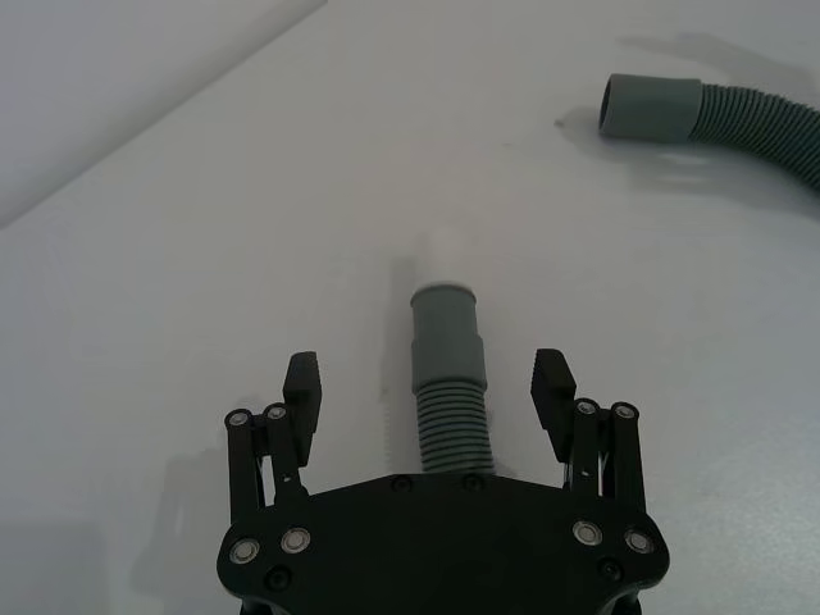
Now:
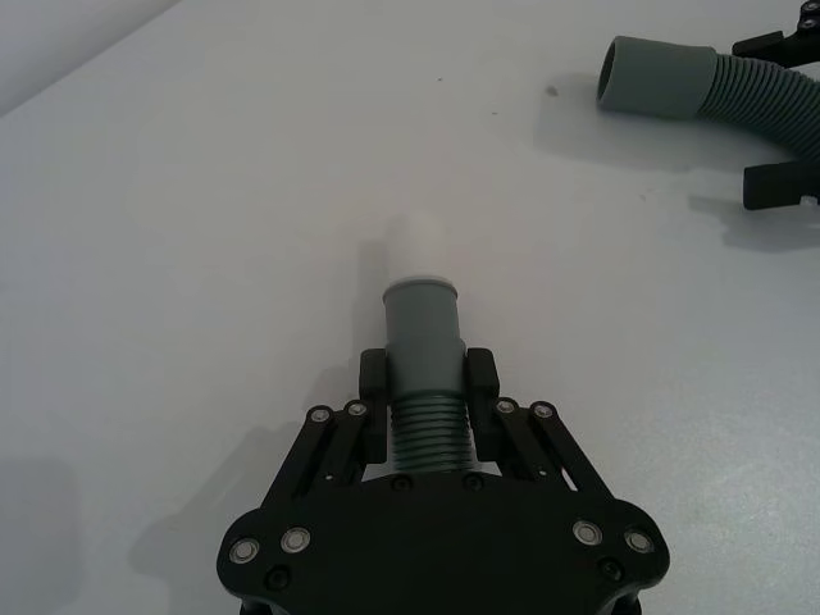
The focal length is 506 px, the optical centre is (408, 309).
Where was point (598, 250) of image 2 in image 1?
[604, 259]
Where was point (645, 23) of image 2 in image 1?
[642, 61]
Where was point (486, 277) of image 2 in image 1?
[502, 284]
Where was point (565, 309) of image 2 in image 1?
[575, 310]
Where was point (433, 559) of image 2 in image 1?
on the gripper
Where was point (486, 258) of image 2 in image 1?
[502, 268]
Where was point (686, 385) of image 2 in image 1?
[689, 375]
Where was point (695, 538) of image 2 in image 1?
[702, 512]
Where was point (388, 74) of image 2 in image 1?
[413, 117]
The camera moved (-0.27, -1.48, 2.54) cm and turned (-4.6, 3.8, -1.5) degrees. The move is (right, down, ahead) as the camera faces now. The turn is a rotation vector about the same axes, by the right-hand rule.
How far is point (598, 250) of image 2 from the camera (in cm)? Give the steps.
Match in image 1: (604, 259)
Lens distortion: small
Corrected for the turn = (604, 259) rotated by (4.6, -3.8, 1.5) degrees = (570, 224)
Shift in x = 570 - 598 = -28 px
Pixels from centre = 570 - 408 = 162 px
Depth = (focal length × move right - pixels from centre × move ahead) / shift = (506 × (-0.27) - 162 × 2.54) / (-28) = (-136.62 - 411.48) / (-28) = -548.1 / (-28) = 19.6 cm
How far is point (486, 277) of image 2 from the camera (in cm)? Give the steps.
Match in image 1: (502, 284)
Lens distortion: small
Corrected for the turn = (502, 284) rotated by (4.6, -3.8, 1.5) degrees = (469, 246)
Shift in y = 246 - 277 = -31 px
Pixels from centre = 246 - 309 = -63 px
Depth = (focal length × move down - pixels from centre × move ahead) / shift = (506 × (-1.48) - (-63) × 2.54) / (-31) = (-748.88 - (-160.02)) / (-31) = -588.86 / (-31) = 19.0 cm
